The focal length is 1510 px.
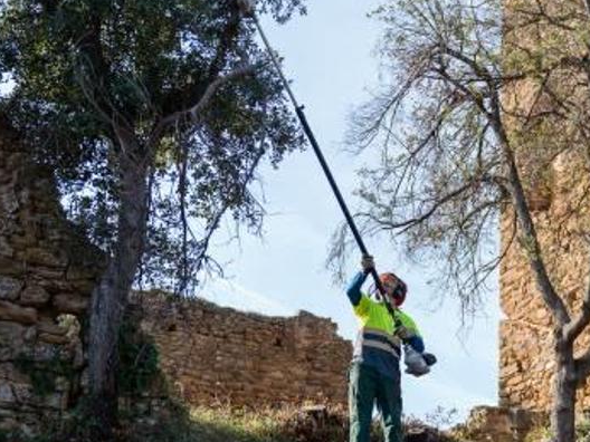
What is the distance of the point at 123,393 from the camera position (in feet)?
37.8

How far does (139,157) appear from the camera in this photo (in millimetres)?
11856

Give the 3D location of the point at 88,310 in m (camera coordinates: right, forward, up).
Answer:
(-1.61, 11.74, -0.70)

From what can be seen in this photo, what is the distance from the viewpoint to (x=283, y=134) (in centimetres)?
1274

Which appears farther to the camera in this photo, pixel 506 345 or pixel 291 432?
pixel 506 345

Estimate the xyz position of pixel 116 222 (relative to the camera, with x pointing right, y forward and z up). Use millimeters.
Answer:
(-1392, 11757, -13)

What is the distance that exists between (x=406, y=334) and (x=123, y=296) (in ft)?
7.19

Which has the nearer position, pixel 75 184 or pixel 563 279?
pixel 75 184

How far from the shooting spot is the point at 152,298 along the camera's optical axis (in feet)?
49.4

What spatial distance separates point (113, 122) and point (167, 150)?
2.40 ft

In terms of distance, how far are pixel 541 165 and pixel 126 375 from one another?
568cm

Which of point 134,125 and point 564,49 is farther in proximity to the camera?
point 564,49

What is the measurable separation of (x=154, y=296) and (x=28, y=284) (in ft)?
5.88

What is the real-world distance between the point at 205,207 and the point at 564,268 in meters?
7.05

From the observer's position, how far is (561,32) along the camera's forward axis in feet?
50.2

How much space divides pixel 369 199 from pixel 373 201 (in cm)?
5

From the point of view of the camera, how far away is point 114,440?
11.1 m

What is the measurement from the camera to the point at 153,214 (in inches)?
464

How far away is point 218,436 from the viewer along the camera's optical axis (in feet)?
40.4

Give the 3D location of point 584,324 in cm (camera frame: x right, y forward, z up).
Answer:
(262, 1383, -93)

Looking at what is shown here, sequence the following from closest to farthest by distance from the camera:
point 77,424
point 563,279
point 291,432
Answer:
1. point 77,424
2. point 291,432
3. point 563,279

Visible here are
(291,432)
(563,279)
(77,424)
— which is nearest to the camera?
(77,424)

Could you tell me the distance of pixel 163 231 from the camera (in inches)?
464
